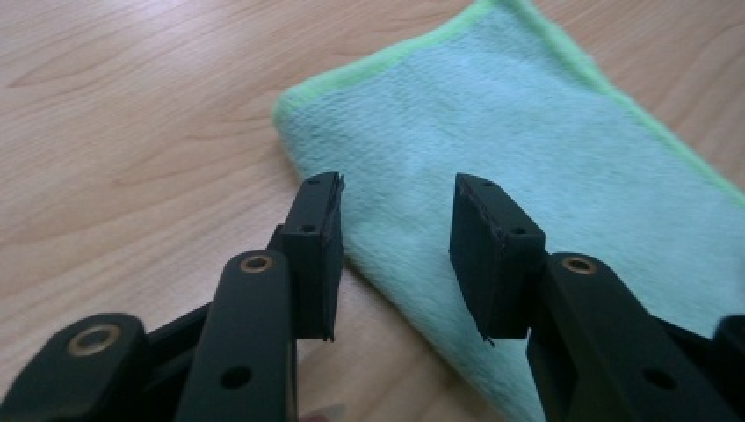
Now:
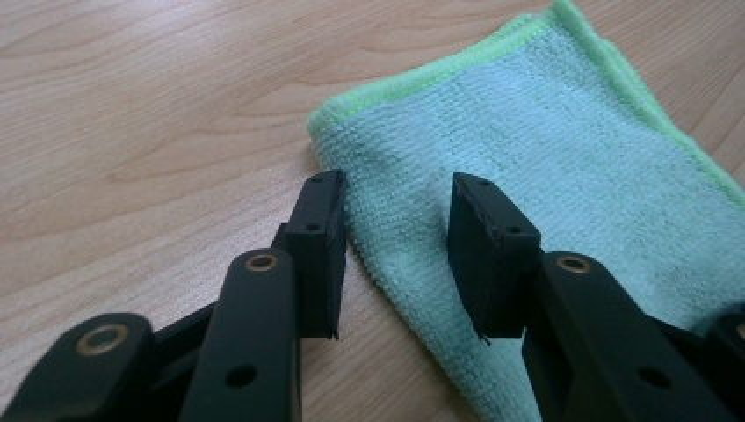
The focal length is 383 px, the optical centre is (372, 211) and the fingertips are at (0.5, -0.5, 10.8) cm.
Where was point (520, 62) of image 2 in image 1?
[468, 41]
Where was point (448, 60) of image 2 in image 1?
[397, 47]
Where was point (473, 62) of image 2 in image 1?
[421, 45]
